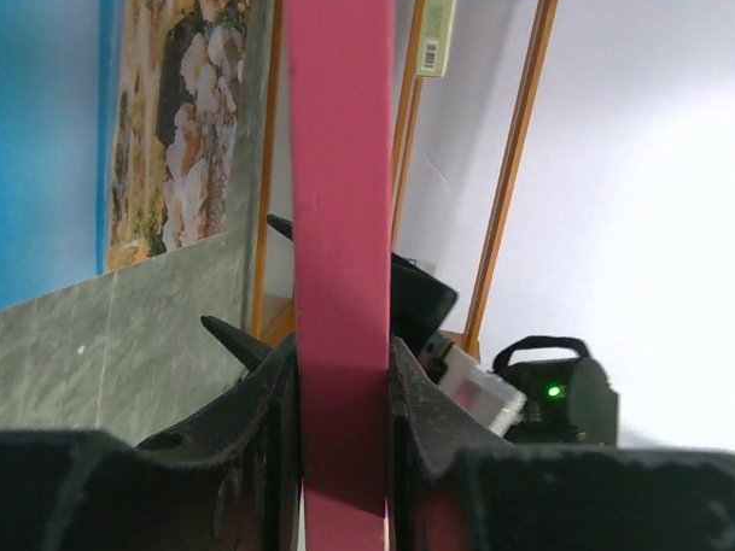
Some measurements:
**I'm trying to figure out if the spot at <415, 462> or the spot at <600, 318> is closer to the camera. Which?**
the spot at <415, 462>

**Estimate how far from the lens the spot at <109, 22> is.**
31 centimeters

**How far back from the lens is the spot at <479, 160>?**
77 centimeters

**is the spot at <31, 125> further away than 20 centimeters from cam**
yes

**How far is the spot at <257, 317> beyond the spot at <28, 409> as seen from the camera?**
33 centimeters

**Straight-line distance, the spot at <600, 318> to the spot at <257, 317>?**
56 centimeters

